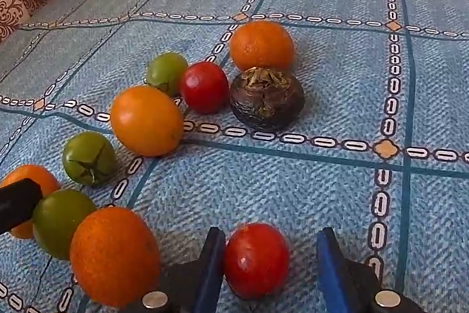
Between the green tomato near column 59, row 214 and the dark brown fruit near column 267, row 98, the greater distance from the camera belongs to the dark brown fruit.
The span of the dark brown fruit near column 267, row 98 from edge to edge is 3.9 centimeters.
The depth of the blue patterned cloth near column 452, row 141 is 15.3 centimeters.
